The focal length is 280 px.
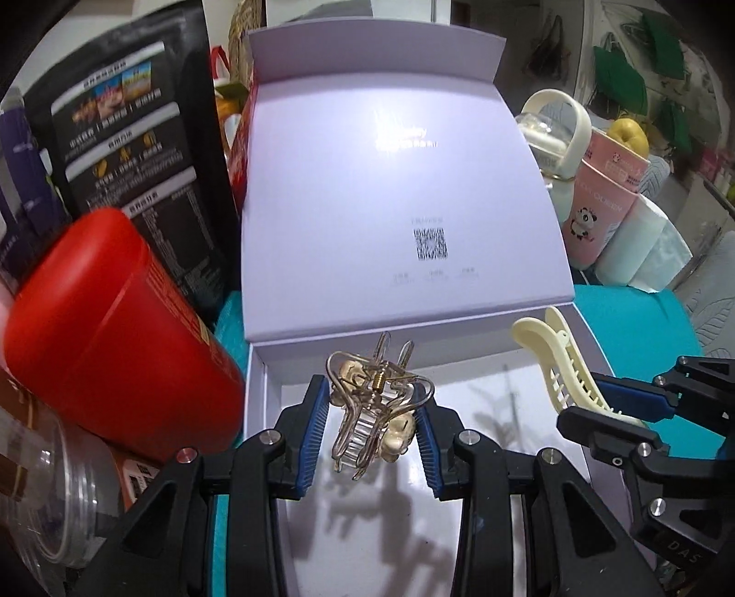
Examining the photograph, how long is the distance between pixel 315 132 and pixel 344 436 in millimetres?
185

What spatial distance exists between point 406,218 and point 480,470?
0.138m

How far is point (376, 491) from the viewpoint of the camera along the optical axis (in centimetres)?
14.5

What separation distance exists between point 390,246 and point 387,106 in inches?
4.71

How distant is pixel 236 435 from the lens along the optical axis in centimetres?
16.1

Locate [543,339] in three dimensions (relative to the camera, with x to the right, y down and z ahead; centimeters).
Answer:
(8.9, 1.4, 12.1)

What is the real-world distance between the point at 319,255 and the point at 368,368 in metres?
0.072

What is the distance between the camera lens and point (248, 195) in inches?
6.13

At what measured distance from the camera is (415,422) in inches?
3.98

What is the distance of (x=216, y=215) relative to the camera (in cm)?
17.7

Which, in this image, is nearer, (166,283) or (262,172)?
(166,283)

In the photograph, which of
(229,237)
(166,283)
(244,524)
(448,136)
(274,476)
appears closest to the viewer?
(244,524)

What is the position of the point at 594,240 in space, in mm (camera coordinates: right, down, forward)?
(270, -83, 245)

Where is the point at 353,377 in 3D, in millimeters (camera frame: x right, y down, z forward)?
(-5, 27, 114)

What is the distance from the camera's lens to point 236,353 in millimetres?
204

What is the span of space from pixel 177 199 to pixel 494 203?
0.211m

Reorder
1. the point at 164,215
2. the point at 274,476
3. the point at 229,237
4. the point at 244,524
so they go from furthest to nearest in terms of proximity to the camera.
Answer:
1. the point at 229,237
2. the point at 164,215
3. the point at 274,476
4. the point at 244,524

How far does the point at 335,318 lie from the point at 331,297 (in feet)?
0.039

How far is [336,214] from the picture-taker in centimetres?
15.8

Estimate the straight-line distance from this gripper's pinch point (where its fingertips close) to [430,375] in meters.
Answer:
0.078

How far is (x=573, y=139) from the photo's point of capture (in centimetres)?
15.2

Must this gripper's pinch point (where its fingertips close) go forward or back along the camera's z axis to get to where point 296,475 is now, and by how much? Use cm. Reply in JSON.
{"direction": "back", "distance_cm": 6.3}

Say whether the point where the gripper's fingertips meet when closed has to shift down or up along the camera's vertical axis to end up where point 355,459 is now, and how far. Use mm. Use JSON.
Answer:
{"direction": "down", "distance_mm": 22}

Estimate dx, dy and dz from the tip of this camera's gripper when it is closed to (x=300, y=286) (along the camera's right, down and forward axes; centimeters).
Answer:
(-3.5, -4.8, 2.1)

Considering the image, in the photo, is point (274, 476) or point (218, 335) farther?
point (218, 335)

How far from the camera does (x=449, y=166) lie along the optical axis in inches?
6.60

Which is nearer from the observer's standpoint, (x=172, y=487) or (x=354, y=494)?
(x=172, y=487)
